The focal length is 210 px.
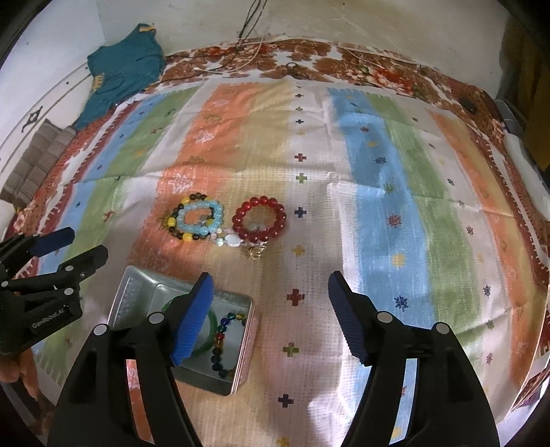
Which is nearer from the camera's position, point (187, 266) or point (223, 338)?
point (223, 338)

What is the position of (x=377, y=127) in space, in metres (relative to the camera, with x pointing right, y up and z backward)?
(0.223, 0.210, -0.384)

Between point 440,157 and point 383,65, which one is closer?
point 440,157

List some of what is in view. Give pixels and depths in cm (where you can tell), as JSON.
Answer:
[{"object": "multicoloured bead bracelet", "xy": [225, 339]}, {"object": "open metal tin", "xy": [144, 285], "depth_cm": 20.1}, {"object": "green bangle", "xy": [214, 327]}, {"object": "red bead bracelet", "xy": [259, 217]}, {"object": "striped cloth", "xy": [378, 172], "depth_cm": 30.3}]

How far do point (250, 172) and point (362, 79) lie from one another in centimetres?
57.2

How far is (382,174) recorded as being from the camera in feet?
0.983

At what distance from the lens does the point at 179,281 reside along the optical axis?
183mm

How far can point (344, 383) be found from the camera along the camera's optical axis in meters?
0.158

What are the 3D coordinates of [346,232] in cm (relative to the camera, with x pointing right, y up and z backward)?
(9.2, -1.0, -26.0)

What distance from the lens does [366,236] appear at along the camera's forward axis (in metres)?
0.258

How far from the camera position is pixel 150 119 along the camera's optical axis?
43.4 cm

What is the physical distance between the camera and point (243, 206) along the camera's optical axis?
0.284 m

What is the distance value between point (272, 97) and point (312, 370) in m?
0.526

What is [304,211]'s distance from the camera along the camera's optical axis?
0.917 ft

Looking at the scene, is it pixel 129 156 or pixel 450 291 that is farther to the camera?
pixel 129 156

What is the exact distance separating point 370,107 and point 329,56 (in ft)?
1.156

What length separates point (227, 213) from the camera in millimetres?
287

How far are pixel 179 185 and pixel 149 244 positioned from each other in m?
0.107
